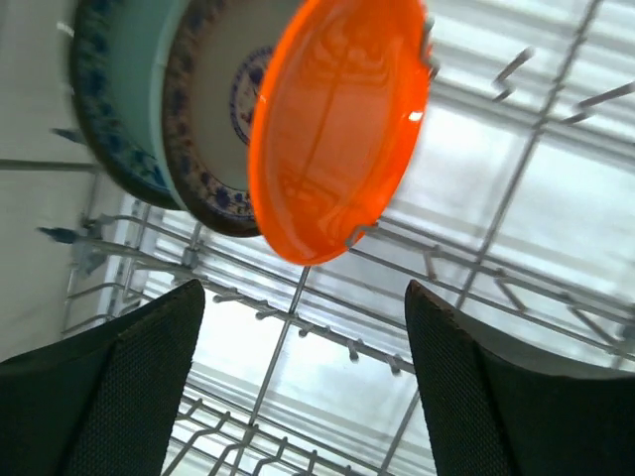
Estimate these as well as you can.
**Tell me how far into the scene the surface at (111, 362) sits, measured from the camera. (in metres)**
0.083

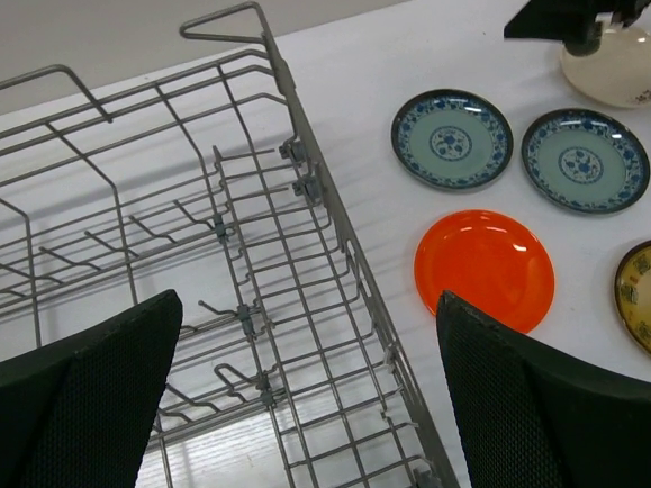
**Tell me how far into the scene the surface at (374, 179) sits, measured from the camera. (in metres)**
0.546

